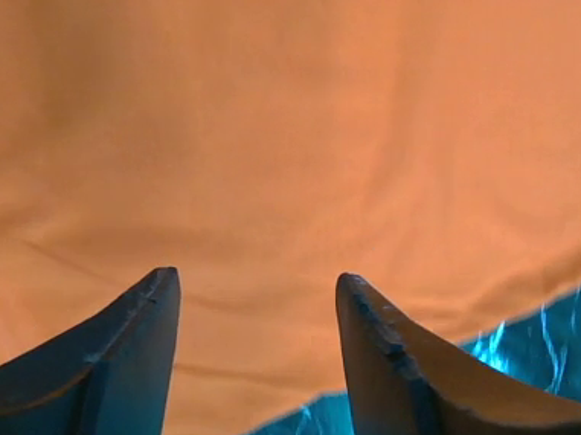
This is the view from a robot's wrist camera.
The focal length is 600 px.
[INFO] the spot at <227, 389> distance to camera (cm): 26
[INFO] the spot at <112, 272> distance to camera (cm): 22
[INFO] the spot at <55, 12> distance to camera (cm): 18
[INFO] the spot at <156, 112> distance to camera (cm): 20
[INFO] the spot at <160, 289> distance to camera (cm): 13
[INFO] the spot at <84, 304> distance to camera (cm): 22
